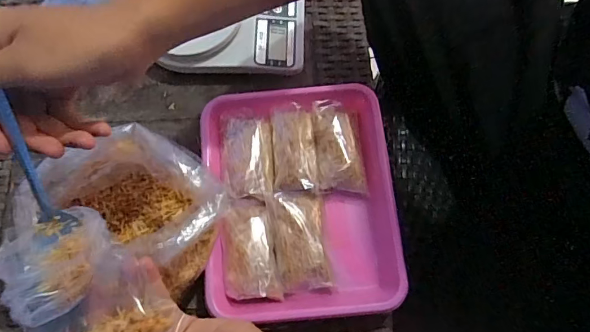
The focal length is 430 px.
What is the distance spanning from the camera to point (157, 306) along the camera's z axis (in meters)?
0.311

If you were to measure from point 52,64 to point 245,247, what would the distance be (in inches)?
8.67

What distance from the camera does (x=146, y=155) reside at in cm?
38.7

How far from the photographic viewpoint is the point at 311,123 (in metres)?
0.431

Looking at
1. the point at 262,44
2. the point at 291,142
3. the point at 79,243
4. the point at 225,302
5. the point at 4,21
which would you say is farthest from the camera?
the point at 262,44

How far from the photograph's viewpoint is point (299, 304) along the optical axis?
0.381 m

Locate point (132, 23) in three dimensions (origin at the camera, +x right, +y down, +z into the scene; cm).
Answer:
(-9.4, -8.3, 25.3)

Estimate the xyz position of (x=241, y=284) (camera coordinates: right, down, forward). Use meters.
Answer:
(-0.048, 0.106, 0.383)

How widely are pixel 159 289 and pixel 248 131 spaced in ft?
0.577

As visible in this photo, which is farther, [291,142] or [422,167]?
[422,167]

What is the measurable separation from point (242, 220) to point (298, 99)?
0.133m

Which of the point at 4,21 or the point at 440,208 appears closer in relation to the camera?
the point at 4,21

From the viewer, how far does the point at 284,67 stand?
1.524ft

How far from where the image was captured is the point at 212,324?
1.021 ft

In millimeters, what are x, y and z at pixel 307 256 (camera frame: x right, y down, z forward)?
(12, 82, 388)

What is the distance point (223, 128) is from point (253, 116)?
0.106ft

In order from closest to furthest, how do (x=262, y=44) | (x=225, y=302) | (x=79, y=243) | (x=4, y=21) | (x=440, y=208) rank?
(x=4, y=21)
(x=79, y=243)
(x=225, y=302)
(x=262, y=44)
(x=440, y=208)

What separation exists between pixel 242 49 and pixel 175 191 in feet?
0.561

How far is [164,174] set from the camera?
1.273 feet

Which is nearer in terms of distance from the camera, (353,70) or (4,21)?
(4,21)

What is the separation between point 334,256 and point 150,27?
10.14 inches

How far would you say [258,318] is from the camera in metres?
0.365

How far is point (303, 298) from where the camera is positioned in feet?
1.281
